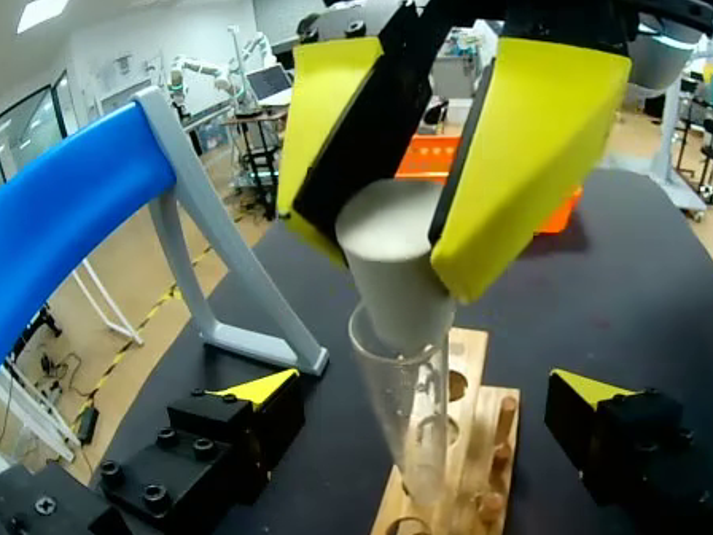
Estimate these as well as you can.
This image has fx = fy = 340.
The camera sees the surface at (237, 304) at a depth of 0.42m.
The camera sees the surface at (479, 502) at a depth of 0.17m.
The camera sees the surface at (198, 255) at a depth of 2.15m.
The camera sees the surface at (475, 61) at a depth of 3.21m.
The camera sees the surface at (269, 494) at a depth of 0.22m.
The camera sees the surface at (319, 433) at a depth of 0.26m.
